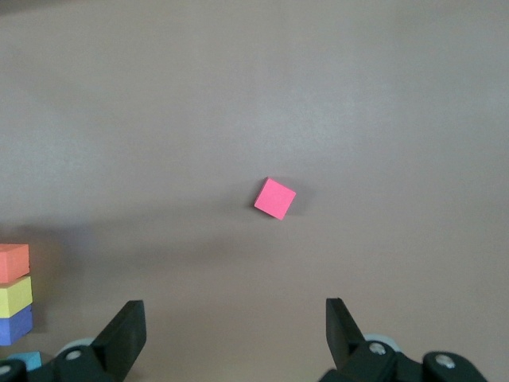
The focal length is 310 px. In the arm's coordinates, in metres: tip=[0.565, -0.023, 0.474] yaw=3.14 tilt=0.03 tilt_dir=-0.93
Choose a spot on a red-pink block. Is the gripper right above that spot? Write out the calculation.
Red-pink block: at (274, 199)
Going straight down, the gripper lands at: (253, 199)
Error right in the picture: about 0.042 m
Error up in the picture: about 0.007 m
Picture right, in the arm's axes = (cos(yaw), sin(yaw)) = (cos(3.14), sin(3.14)) = (-1.000, 0.002)
Picture up, in the arm's axes = (-sin(yaw), cos(yaw)) = (-0.002, -1.000)
Move = error right * picture right + error up * picture up = 0.042 * (-1.000, 0.002) + 0.007 * (-0.002, -1.000) = (-0.042, -0.007) m
Goal = tip + move = (0.565, -0.023) + (-0.042, -0.007) = (0.523, -0.030) m
Length of the move = sqrt((-0.042)^2 + (-0.007)^2) = 0.043 m
Lined up (within 0.02 m)? 0.043 >= 0.02, so no
